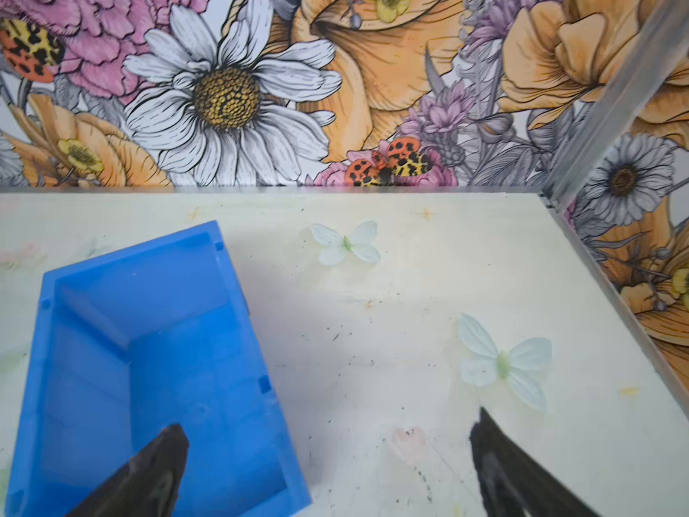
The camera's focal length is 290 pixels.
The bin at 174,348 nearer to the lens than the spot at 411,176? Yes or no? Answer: Yes
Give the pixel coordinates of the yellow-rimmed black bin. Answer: There isn't a yellow-rimmed black bin in this view.
